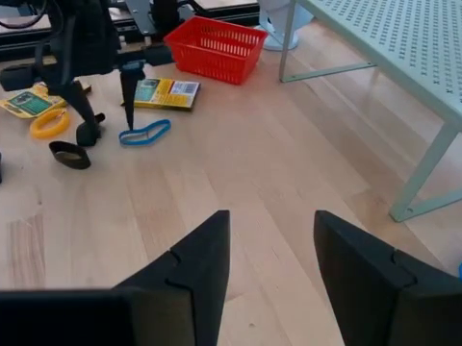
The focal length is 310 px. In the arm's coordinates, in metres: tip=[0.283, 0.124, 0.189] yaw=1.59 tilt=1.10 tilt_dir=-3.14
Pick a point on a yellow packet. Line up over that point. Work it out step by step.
Yellow packet: pixel (166, 92)
Spot straight below the gripper: below the picture
Error right in the picture ≈ -0.134 m
Error up in the picture ≈ 0.367 m
Picture right, in the arm's axes = (cos(yaw), sin(yaw)) = (cos(1.59), sin(1.59)) = (-0.019, 1.000)
Picture up, in the arm's axes = (-sin(yaw), cos(yaw)) = (-1.000, -0.019)
Move = error right * picture right + error up * picture up = -0.134 * (-0.019, 1.000) + 0.367 * (-1.000, -0.019) = (-0.364, -0.141) m
New position = tip + move = (0.283, 0.124) + (-0.364, -0.141) = (-0.081, -0.017) m
Distance to move = sqrt((-0.364)^2 + (-0.141)^2) = 0.390 m
Lined up to begin with (within 0.02 m)? 0.390 >= 0.02, so no
